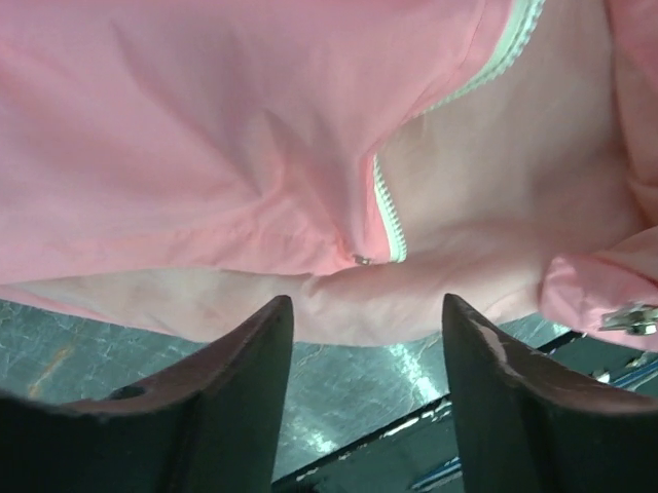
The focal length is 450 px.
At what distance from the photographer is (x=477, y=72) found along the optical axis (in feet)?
0.406

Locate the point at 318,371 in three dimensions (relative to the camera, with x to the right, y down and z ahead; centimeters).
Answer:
(-0.6, 7.7, 27.4)

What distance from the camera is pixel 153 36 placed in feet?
0.509

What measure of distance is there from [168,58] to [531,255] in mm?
184

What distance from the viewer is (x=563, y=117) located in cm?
20.4

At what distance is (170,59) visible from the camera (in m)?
0.158

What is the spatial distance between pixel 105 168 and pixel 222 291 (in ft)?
0.257

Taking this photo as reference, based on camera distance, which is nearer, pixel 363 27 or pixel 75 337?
pixel 363 27

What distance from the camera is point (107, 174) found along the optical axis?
0.593ft

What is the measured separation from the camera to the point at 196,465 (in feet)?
0.219

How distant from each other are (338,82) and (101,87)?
9.0cm

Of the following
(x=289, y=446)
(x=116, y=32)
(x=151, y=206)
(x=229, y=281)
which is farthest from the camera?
(x=289, y=446)

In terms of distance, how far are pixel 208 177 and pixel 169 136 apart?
0.068 ft

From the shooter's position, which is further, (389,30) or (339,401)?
(339,401)

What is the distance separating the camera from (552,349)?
11.03 inches

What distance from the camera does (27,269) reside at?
0.648ft

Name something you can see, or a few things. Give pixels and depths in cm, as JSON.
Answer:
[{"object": "metal slider", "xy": [632, 318], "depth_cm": 15.2}]

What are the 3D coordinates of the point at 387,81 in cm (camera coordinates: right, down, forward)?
(1.7, -4.7, 12.6)
